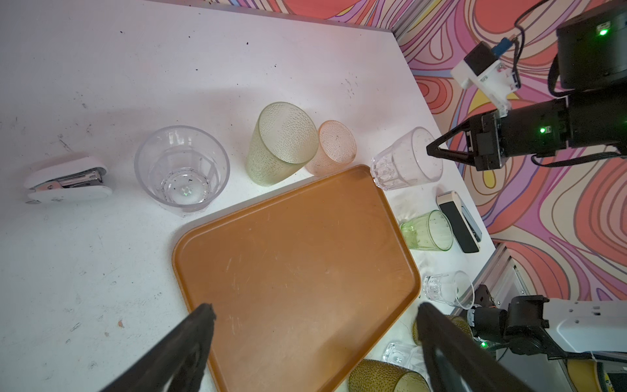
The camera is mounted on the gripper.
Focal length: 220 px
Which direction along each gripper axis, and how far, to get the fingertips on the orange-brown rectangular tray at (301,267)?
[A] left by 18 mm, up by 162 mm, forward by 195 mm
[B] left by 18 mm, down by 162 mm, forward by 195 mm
[B] left by 18 mm, down by 162 mm, forward by 195 mm
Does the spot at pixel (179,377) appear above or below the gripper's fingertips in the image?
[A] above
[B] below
[B] below
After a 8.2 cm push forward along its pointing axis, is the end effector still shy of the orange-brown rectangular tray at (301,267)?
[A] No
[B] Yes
[B] Yes
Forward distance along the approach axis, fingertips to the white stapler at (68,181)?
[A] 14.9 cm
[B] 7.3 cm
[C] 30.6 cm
[A] 14.9 cm
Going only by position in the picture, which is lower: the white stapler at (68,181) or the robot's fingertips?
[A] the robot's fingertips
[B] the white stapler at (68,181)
[A] the robot's fingertips
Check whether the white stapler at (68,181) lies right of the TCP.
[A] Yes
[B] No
[B] No
